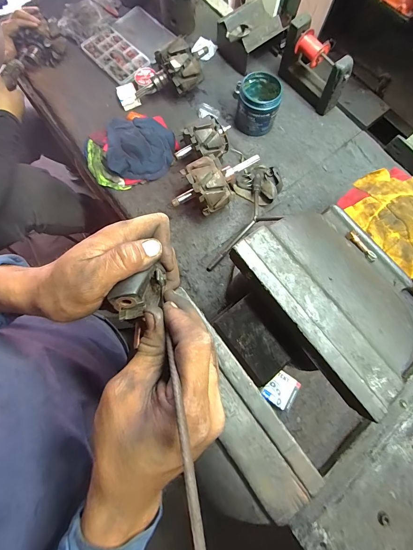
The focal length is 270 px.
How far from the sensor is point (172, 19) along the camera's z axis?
2.015ft

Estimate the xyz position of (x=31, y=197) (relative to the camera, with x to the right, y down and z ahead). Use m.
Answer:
(-0.386, -0.186, 0.601)

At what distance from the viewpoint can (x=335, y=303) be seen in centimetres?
27.4

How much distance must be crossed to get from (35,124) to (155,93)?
27.25 inches

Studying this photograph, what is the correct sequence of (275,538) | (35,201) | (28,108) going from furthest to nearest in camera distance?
(275,538) → (28,108) → (35,201)

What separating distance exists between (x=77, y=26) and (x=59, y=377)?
2.811 ft

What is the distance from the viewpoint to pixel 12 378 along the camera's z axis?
10.28 inches

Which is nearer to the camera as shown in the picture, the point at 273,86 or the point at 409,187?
the point at 409,187

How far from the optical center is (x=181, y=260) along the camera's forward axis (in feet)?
1.809

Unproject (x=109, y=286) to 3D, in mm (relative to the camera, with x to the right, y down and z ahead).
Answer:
(-74, 3, 220)

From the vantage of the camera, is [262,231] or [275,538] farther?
[275,538]

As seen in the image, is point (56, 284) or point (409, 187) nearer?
point (56, 284)

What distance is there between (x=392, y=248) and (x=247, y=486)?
0.344m

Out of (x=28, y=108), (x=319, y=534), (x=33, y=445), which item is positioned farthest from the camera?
(x=28, y=108)

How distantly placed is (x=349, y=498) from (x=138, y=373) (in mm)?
465

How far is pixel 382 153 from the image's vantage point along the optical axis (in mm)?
604

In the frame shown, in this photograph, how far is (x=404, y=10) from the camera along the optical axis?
1.743 feet

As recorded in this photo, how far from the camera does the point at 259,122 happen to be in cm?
55.3

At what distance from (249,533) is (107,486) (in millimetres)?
1897

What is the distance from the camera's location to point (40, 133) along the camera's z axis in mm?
1056

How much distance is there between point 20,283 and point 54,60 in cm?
73.2

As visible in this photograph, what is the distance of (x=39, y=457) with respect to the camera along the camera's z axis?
26.5cm

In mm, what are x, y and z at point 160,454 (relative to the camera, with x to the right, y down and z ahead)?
(-26, 99, 182)
